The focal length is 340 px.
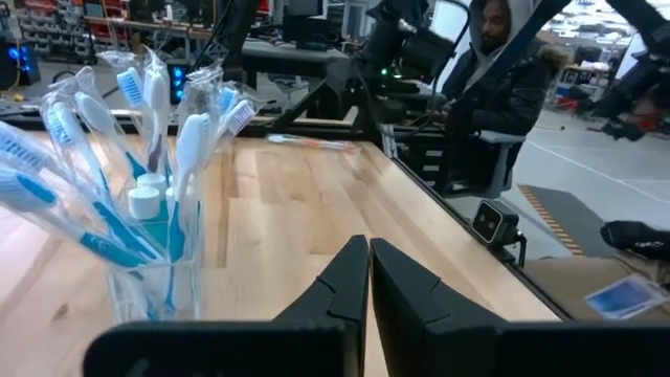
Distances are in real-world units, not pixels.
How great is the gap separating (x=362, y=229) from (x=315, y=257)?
0.067 metres

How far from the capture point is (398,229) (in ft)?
1.202

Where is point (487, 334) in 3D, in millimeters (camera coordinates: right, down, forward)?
(17, 17, 39)

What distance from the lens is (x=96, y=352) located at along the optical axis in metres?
0.036

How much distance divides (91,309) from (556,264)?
43.0cm

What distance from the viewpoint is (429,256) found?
1.101ft

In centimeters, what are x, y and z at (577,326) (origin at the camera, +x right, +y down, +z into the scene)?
(2.5, 1.4, 3.5)

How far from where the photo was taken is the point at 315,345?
0.036 m

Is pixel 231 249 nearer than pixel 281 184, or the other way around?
pixel 231 249

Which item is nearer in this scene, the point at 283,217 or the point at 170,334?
the point at 170,334

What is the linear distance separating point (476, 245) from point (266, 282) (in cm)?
21.8

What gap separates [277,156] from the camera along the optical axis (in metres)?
0.494

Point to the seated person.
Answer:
(492,85)

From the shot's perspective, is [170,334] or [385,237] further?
[385,237]

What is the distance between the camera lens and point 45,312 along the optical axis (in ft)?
0.812

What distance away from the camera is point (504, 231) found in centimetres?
37.0

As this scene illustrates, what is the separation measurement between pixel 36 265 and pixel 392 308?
0.341m

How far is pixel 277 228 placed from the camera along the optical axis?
1.155ft
